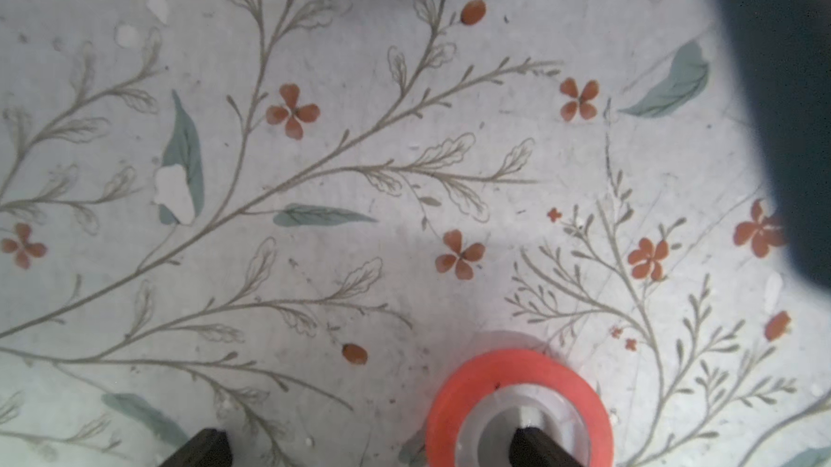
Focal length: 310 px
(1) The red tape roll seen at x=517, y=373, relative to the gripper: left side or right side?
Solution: right
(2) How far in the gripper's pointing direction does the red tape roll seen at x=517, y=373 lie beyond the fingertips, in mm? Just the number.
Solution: 7
